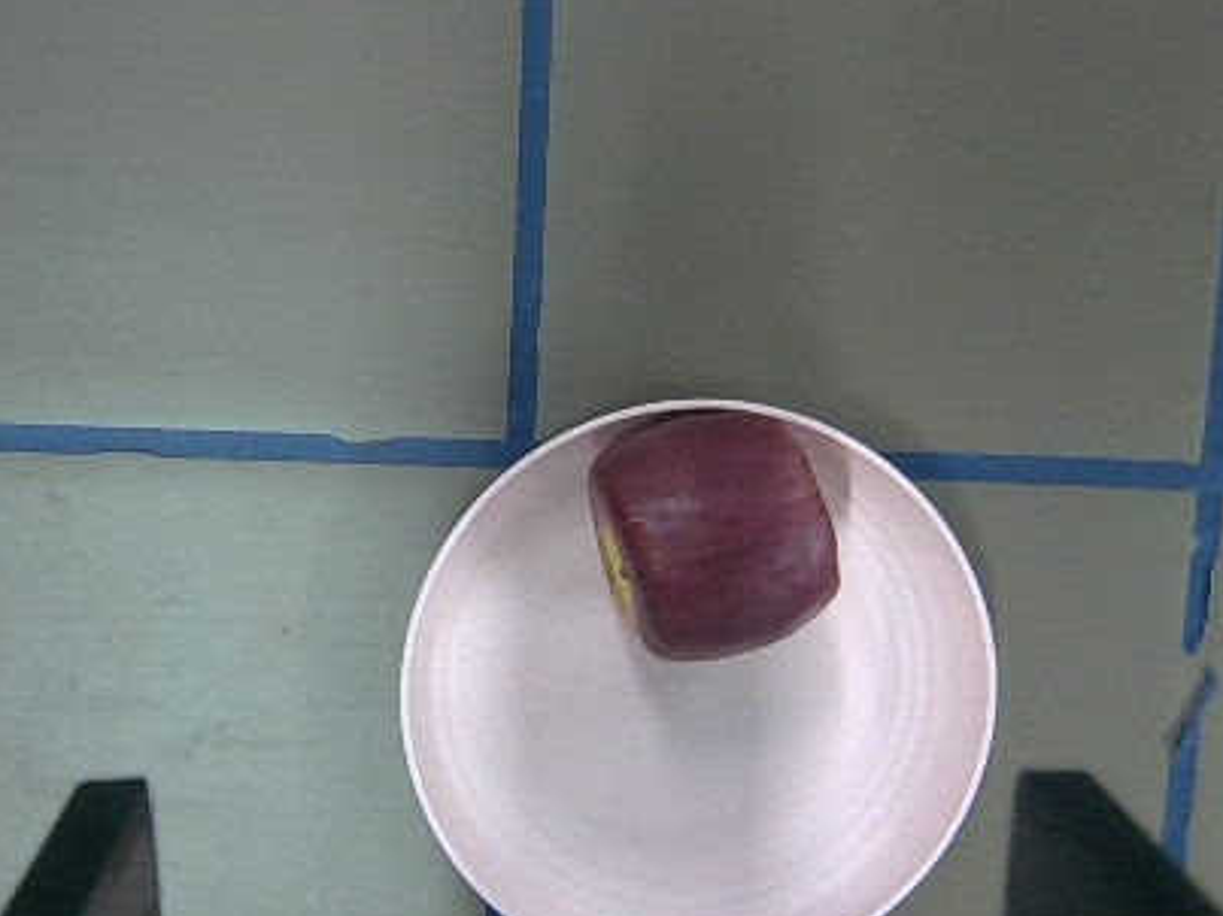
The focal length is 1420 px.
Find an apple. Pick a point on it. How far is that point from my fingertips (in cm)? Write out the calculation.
Where the fingertips would meet: pixel (579, 812), depth ≈ 15.9 cm
Apple: pixel (711, 517), depth ≈ 41.6 cm
Forward = object depth - fingertip depth = 41.6 - 15.9 = 25.7 cm
Right of the fingertips ≈ 5.7 cm
Down from the fingertips ≈ -2.4 cm
Distance = √(forward² + right² + down²) = √(25.7² + 5.7² + (-2.4)²) = 26.4 cm
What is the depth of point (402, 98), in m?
0.473
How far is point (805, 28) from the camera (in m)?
0.472
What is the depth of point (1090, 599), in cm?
49.8
